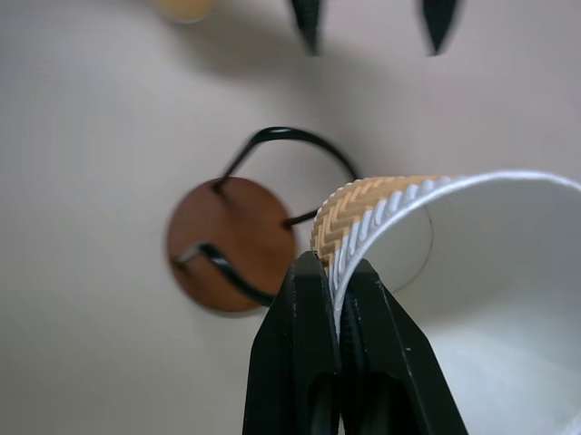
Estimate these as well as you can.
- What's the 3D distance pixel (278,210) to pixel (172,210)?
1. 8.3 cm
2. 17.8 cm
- 1
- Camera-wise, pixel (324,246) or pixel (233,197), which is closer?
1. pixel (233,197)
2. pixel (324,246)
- 2
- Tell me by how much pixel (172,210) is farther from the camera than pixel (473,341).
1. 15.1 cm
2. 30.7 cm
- 1
